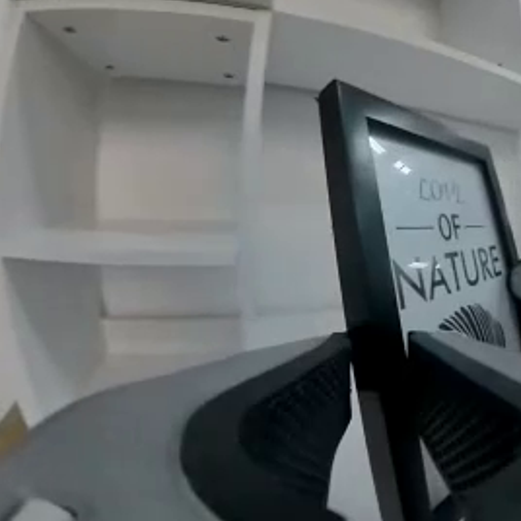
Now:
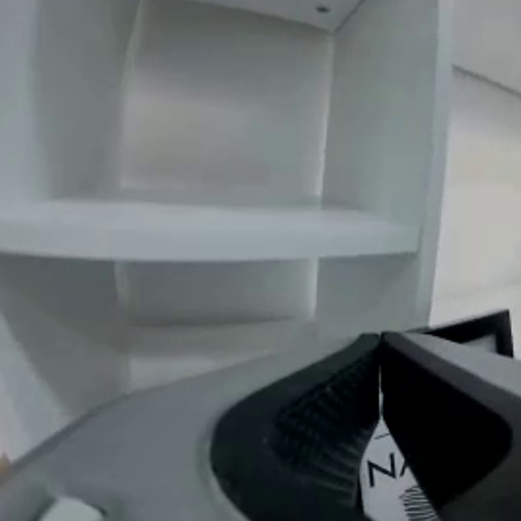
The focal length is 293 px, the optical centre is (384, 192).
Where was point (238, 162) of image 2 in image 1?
[180, 196]
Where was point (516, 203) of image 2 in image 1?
hidden
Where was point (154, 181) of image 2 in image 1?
[122, 212]
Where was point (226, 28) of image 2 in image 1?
[166, 94]
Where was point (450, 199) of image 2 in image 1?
hidden
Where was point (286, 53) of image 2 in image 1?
[213, 109]
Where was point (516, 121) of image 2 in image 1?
hidden
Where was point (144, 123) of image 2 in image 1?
[113, 170]
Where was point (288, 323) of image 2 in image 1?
[225, 319]
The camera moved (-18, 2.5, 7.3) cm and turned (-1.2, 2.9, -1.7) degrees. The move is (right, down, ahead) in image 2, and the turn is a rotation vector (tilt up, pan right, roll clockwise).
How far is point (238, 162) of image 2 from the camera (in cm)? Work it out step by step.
Match in image 1: (180, 196)
Lens distortion: too large to triangulate
Depth by eye ≈ 34.7 cm
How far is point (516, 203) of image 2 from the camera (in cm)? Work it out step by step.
Match in image 1: hidden, so can't triangulate
Depth by eye ≈ 61.7 cm
